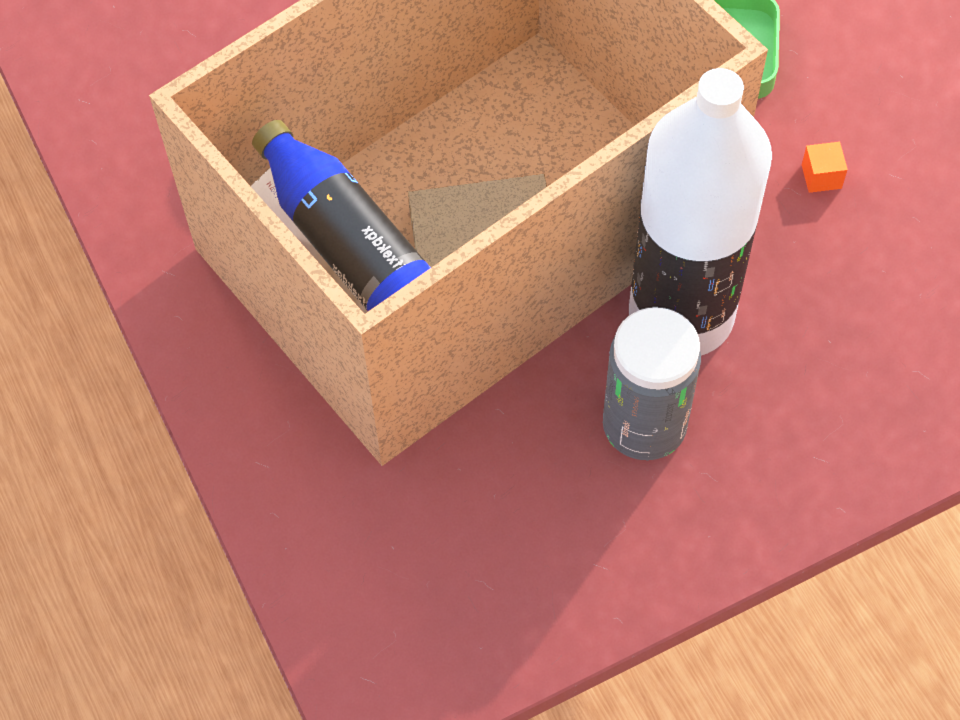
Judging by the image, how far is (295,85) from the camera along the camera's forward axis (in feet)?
4.643

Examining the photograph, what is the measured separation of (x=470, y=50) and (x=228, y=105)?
0.268m

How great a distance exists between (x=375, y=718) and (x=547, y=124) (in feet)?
1.795

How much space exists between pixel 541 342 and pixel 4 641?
3.647 feet

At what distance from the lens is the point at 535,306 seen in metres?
1.390

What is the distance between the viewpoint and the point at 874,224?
1.515m

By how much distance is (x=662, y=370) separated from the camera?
1298 millimetres

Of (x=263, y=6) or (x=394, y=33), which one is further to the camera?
(x=263, y=6)

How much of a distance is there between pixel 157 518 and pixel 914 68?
1203mm

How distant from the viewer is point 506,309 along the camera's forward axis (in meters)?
1.357

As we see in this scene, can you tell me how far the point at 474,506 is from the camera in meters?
1.401

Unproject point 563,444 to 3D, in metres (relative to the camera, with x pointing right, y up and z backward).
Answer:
(0.067, -0.067, -1.425)

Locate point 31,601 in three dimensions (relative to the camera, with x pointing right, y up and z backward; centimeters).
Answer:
(-57.6, -31.0, -229.5)

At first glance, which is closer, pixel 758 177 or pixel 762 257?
pixel 758 177

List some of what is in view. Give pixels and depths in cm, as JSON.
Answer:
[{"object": "bottle", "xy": [338, 217], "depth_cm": 132.9}]

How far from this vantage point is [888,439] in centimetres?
142.2

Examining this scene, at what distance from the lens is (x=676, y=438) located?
4.571 ft

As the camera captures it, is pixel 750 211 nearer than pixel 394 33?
Yes
